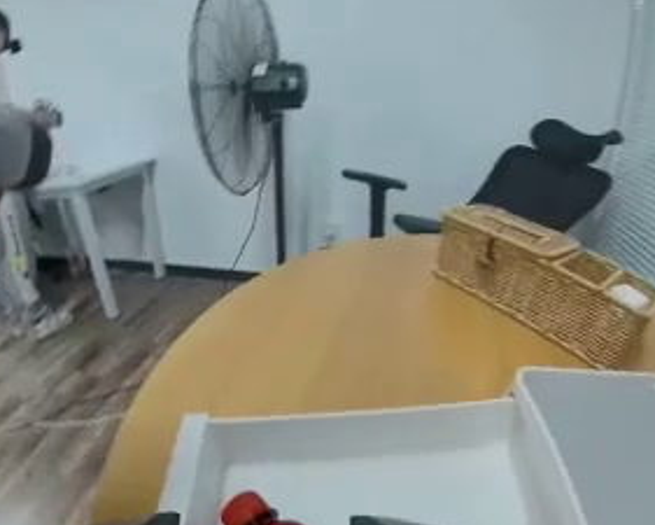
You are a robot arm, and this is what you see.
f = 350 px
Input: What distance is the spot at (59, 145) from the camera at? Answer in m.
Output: 1.705m
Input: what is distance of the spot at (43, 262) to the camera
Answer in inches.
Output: 78.9in
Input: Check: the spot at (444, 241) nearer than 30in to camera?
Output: yes
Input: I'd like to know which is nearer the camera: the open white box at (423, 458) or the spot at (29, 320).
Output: the open white box at (423, 458)
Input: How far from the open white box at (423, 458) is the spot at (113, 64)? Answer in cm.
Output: 208.3cm
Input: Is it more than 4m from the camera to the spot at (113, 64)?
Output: no
